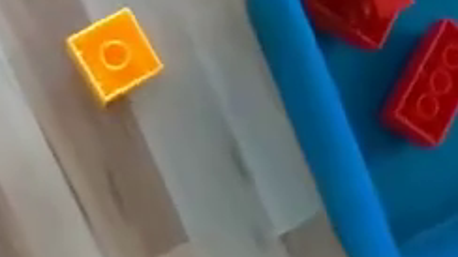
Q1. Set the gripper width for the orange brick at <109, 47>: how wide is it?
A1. 33 millimeters

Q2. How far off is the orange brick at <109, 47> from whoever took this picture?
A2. 283 millimeters

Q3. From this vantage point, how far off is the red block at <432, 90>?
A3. 336 millimeters

